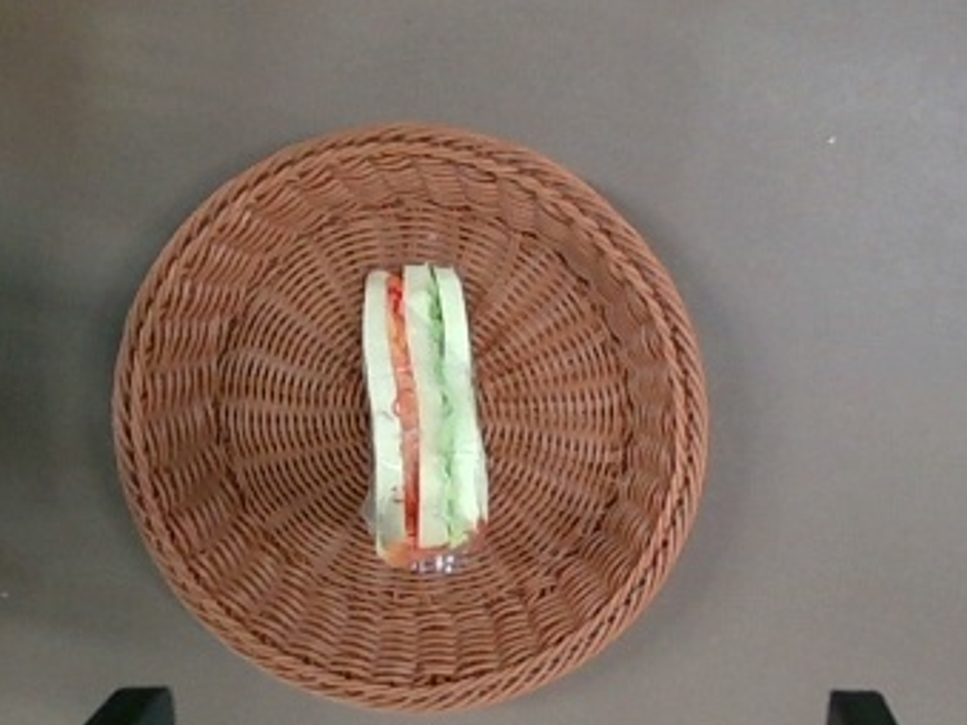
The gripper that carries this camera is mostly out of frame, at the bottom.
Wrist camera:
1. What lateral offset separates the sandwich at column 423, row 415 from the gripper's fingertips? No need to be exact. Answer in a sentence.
Centering the tool tip on the sandwich at column 423, row 415 calls for a sideways translation of 0.06 metres to the left.
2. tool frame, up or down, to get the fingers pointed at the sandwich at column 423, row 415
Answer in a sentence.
In the gripper's own frame, the vertical direction toward the sandwich at column 423, row 415 is down.
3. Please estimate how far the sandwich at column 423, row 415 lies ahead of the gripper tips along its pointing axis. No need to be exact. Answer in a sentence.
The forward distance from the fingertips along the gripper's axis to the sandwich at column 423, row 415 is 0.34 metres.
